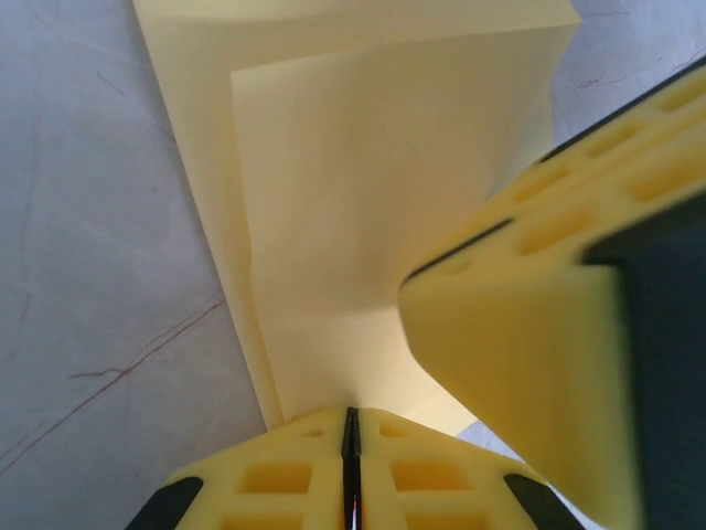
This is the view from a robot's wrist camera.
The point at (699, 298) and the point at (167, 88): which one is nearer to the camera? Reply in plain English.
That would be the point at (699, 298).
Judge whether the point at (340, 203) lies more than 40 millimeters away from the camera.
Yes.
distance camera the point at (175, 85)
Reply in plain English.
66 millimeters.
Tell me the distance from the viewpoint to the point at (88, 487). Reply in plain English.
Estimated at 68 millimeters.
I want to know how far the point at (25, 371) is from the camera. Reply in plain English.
The camera is 61 millimeters from the point at (25, 371).
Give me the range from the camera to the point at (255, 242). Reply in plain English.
The camera is 76 millimeters from the point at (255, 242).
